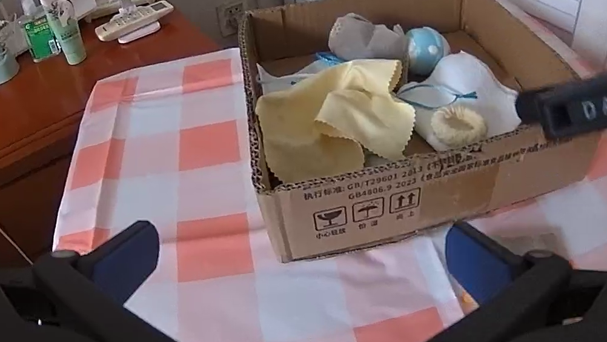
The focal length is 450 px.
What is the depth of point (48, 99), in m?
0.592
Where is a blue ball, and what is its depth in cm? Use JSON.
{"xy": [426, 46], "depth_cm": 40.2}
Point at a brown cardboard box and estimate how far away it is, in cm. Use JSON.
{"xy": [375, 205], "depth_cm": 27.5}
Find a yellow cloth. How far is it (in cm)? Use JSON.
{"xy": [315, 125], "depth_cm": 33.4}
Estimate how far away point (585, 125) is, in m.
0.170
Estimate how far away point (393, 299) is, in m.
0.274
